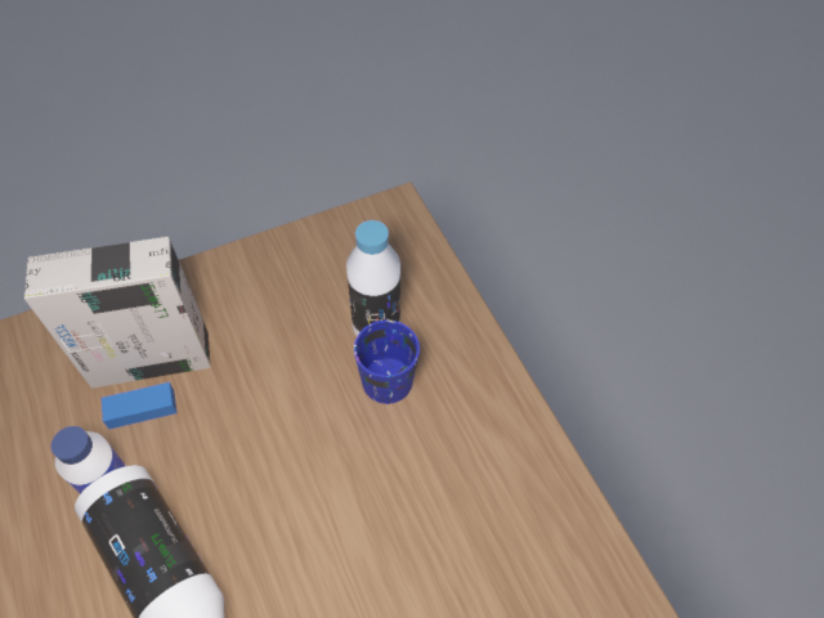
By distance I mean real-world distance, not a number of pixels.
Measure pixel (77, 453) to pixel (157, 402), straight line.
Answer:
roughly 4.6 inches
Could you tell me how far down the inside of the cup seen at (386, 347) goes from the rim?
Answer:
roughly 2.6 inches
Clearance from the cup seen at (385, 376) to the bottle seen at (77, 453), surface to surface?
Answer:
roughly 9.2 inches
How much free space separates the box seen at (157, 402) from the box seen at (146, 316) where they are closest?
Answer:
roughly 0.8 inches
